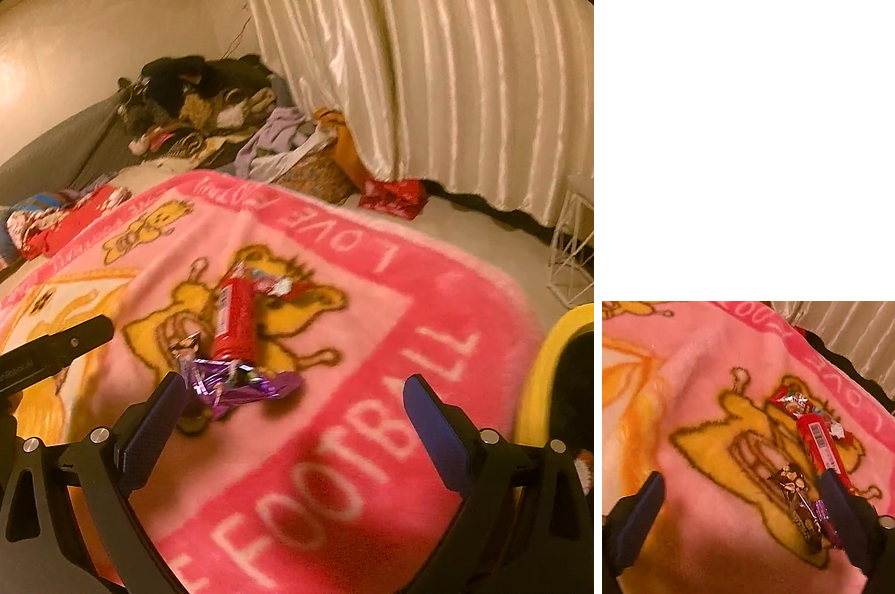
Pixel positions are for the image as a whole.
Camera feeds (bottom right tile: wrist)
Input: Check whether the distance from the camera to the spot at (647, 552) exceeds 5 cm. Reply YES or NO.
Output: YES
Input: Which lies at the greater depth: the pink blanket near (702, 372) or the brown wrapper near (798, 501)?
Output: pink blanket
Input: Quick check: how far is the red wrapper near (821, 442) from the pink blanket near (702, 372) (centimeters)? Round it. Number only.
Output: 14
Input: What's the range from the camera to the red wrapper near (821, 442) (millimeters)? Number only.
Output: 215
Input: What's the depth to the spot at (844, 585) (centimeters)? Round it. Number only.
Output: 16
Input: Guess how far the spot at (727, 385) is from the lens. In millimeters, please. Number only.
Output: 244
